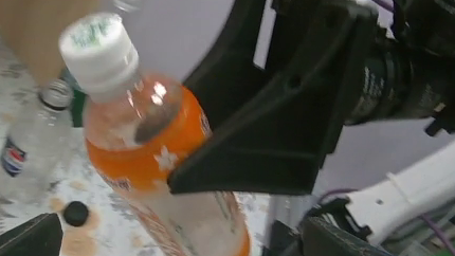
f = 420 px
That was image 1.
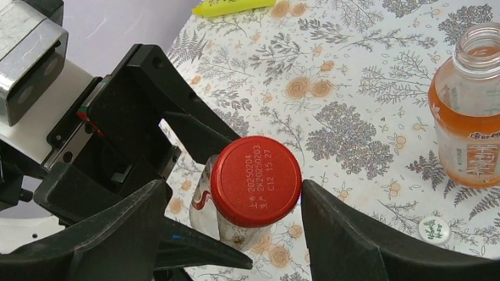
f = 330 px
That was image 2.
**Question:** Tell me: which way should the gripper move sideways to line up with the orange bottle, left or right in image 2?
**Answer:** right

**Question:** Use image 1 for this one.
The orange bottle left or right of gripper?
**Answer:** left

